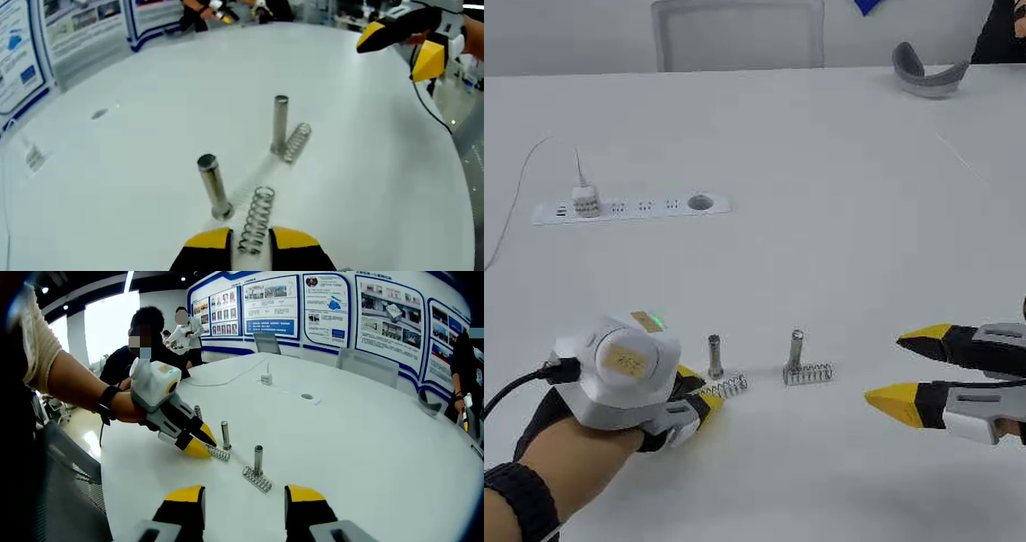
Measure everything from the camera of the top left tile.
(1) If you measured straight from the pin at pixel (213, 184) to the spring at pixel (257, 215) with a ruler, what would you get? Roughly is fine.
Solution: Looks like 5 centimeters.
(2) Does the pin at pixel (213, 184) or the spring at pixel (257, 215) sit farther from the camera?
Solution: I'd go with the spring.
